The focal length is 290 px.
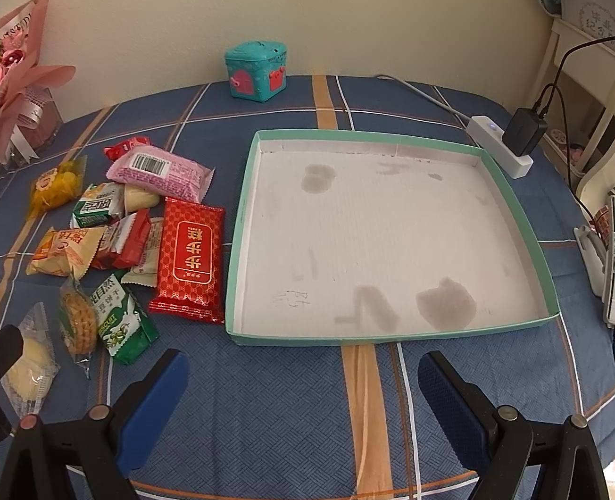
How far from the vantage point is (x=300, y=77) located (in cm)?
46.6

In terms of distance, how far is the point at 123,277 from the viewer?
0.22 m

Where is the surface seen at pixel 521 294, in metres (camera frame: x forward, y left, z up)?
(0.227, -0.212, -0.040)

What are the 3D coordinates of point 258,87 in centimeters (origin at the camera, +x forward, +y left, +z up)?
(38.3, 7.1, 24.6)

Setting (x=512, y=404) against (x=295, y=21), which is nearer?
(x=512, y=404)

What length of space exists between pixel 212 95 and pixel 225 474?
51.2 cm

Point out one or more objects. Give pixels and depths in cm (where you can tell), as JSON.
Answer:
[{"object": "shallow teal-rimmed white tray", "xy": [476, 150], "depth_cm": 31.2}, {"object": "stand", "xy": [591, 262]}, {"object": "red pack", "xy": [189, 261], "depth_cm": 21.9}]

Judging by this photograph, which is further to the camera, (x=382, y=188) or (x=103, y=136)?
(x=103, y=136)

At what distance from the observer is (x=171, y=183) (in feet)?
0.83

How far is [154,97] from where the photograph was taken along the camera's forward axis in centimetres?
44.2

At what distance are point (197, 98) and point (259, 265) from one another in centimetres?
36.0

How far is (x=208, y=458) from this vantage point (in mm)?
153

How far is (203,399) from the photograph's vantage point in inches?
7.00

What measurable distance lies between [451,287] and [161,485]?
284mm

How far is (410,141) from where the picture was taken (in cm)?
31.4

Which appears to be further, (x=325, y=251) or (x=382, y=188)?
(x=382, y=188)

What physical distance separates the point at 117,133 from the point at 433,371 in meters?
0.51

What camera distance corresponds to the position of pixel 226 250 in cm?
24.9
